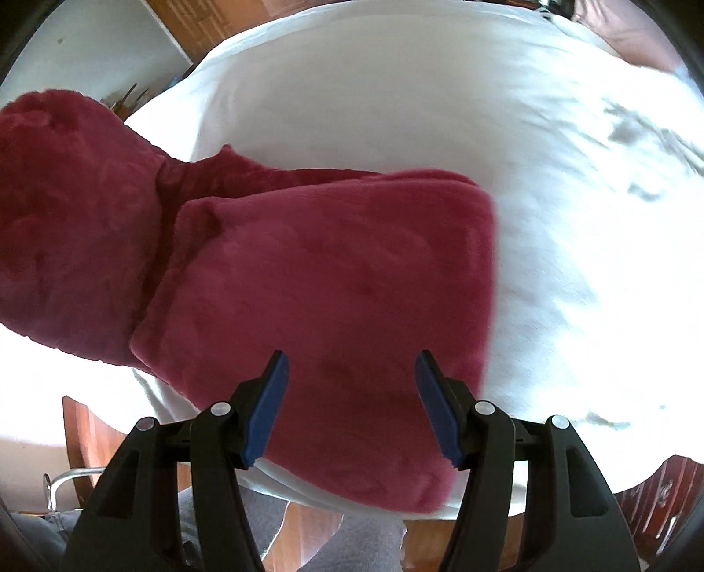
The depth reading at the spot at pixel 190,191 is nine inches.
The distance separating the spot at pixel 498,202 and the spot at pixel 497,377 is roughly six inches.
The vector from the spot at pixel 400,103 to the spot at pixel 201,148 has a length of eleven inches.
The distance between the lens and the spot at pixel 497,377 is seven inches.
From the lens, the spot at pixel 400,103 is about ten inches away.
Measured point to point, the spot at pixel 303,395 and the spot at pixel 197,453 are four inches apart.
